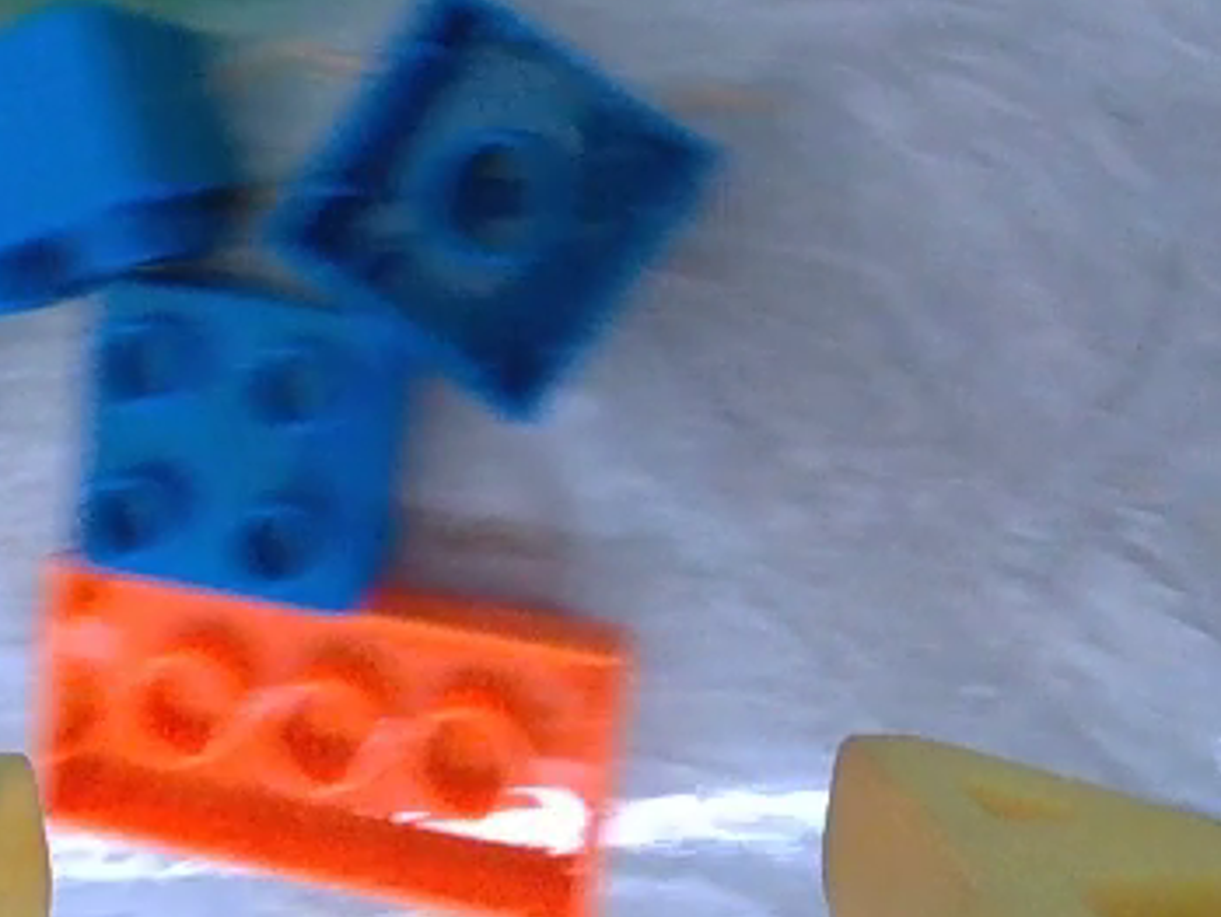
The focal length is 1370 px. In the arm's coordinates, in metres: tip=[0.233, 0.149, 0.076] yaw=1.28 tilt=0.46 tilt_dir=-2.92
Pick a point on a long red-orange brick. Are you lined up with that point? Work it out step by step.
Long red-orange brick: pixel (330, 729)
Where the gripper would land: (560, 592)
Offset right in the picture ≈ -0.025 m
Offset up in the picture ≈ -0.015 m
Picture right, in the arm's axes = (cos(yaw), sin(yaw)) = (cos(1.28), sin(1.28)) = (0.287, 0.958)
Picture up, in the arm's axes = (-sin(yaw), cos(yaw)) = (-0.958, 0.287)
Move = offset right × picture right + offset up × picture up = -0.025 × (0.287, 0.958) + (-0.015) × (-0.958, 0.287) = (0.007, -0.028) m
New position = tip + move = (0.233, 0.149) + (0.007, -0.028) = (0.240, 0.121) m
Length of the move = √(0.007² + (-0.028)²) = 0.029 m
Lined up (within 0.02 m)? 0.029 ≥ 0.02, so no
